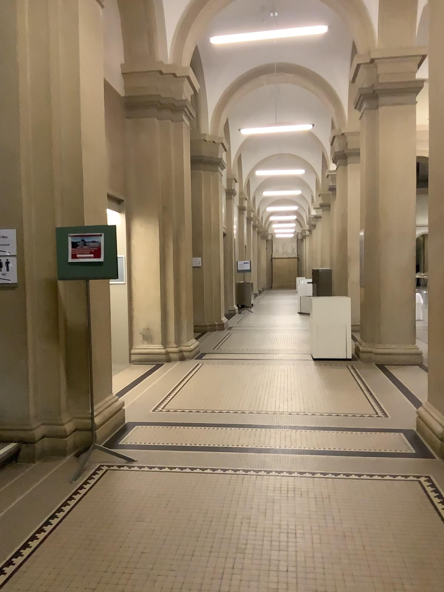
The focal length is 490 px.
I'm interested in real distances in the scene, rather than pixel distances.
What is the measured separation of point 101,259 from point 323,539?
2384mm

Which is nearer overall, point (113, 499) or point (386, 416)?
point (113, 499)

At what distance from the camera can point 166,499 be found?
3119 mm

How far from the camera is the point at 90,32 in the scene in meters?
4.21

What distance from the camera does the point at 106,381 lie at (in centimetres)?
417

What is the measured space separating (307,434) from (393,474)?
95 cm

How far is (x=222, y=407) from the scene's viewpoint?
4.96m

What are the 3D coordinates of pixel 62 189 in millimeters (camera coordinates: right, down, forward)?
(-1317, -859, 4039)

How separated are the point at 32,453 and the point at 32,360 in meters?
0.71

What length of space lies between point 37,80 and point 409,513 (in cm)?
407

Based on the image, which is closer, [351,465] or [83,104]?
[351,465]

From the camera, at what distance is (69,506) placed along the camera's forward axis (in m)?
3.05

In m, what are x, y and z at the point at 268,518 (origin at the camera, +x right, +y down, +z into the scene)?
(0.26, 1.31, 2.88)

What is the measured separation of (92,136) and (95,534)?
3.12 meters

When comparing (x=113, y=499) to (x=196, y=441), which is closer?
(x=113, y=499)

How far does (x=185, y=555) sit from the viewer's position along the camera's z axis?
2.53 metres

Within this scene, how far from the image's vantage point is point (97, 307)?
4238 millimetres

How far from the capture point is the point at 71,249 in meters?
3.69

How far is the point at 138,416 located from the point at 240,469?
5.02 ft

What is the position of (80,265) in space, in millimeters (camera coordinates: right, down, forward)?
(-1059, -211, 3672)

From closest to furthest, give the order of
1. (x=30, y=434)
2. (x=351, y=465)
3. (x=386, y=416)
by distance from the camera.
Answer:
(x=351, y=465), (x=30, y=434), (x=386, y=416)

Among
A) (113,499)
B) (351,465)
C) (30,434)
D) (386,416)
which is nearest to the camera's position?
(113,499)

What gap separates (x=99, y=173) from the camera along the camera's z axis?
436 cm
